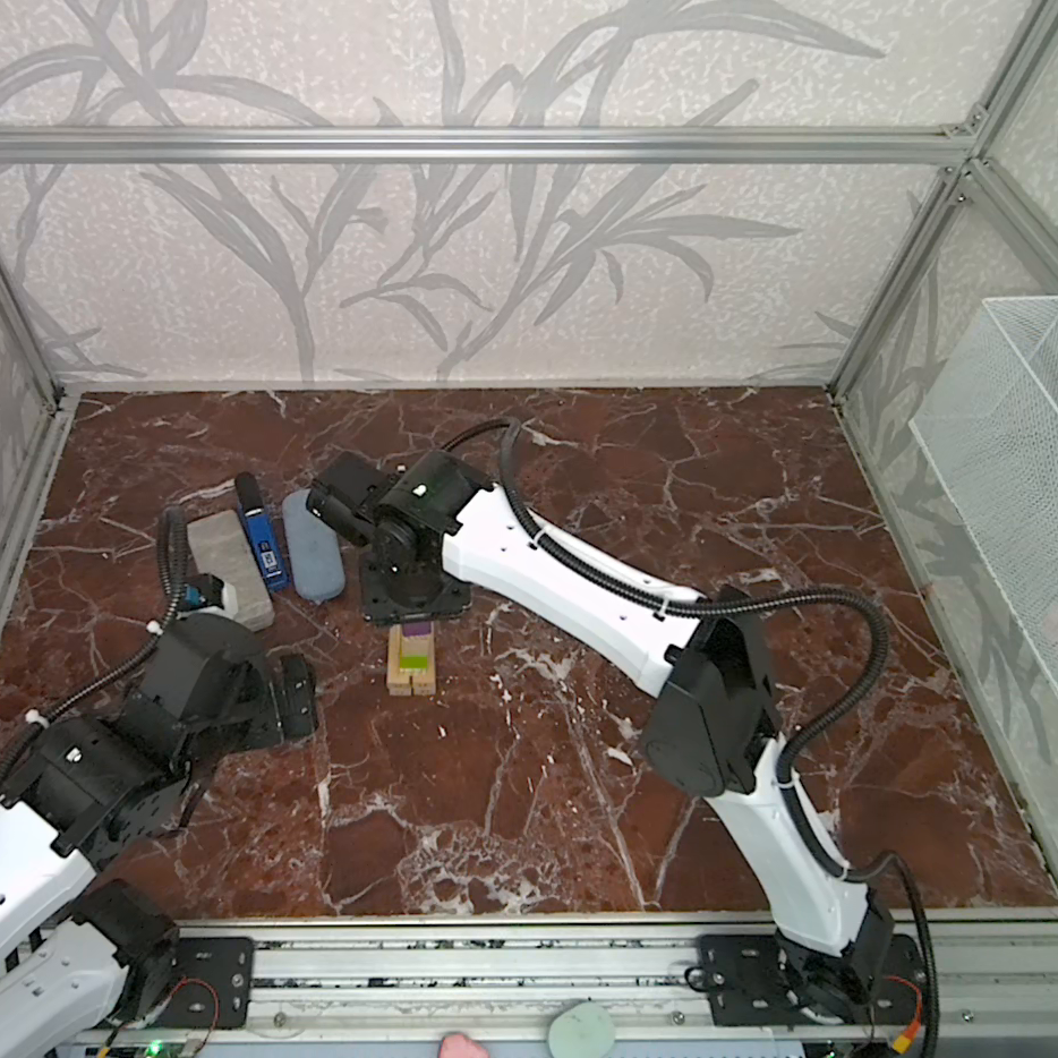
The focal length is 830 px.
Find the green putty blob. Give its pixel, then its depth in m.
(581, 1037), 0.705 m
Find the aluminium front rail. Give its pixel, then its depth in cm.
(488, 983), 76.6 cm
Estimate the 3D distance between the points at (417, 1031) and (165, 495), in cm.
68.5
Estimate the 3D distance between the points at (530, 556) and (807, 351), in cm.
86.8
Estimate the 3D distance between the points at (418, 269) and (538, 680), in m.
0.560
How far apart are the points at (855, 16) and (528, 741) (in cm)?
84.9
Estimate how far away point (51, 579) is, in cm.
103.5
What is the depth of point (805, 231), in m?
1.097
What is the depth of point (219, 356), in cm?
124.8
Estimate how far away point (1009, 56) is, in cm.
90.1
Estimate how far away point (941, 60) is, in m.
0.916
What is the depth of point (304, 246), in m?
1.100
